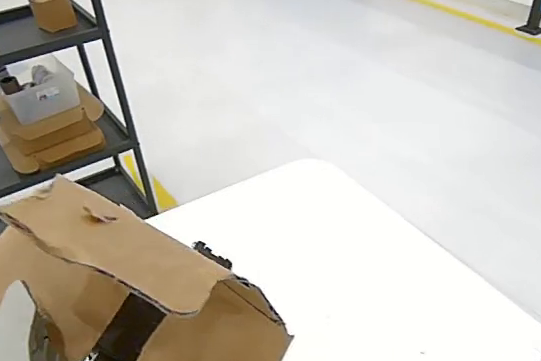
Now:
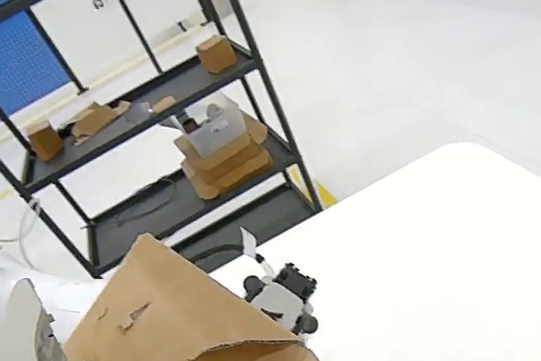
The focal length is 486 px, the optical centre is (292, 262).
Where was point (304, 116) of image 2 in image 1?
[144, 101]
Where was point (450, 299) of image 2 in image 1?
[313, 308]
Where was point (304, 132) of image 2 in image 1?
[143, 118]
